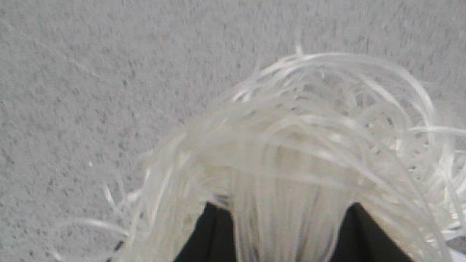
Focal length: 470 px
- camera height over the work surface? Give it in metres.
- around 0.255 m
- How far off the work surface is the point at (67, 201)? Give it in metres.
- around 0.000 m
